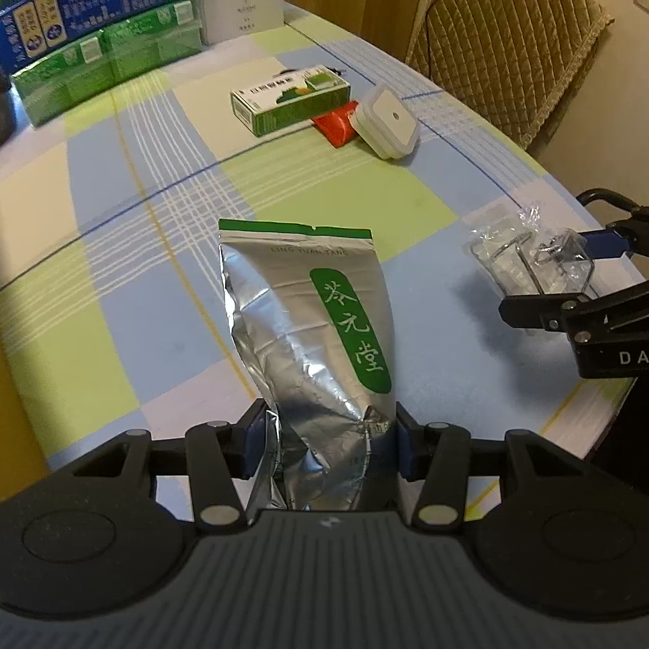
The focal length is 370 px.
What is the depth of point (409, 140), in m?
0.315
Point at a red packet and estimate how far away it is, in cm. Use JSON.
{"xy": [335, 125], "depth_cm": 32.9}
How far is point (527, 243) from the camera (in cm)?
18.1
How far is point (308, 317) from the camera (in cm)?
13.7
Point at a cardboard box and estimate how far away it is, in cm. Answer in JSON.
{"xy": [299, 95], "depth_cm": 32.1}
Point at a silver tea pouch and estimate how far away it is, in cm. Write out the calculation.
Position in the image: (307, 303)
Endpoints: (247, 367), (392, 354)
Span in the image = √((392 - 247)² + (367 - 354)²) = 146 px
Physical span ≈ 5.4 cm
Depth = focal length × physical span / span in the image = 370 × 5.4 / 146 = 13.7 cm
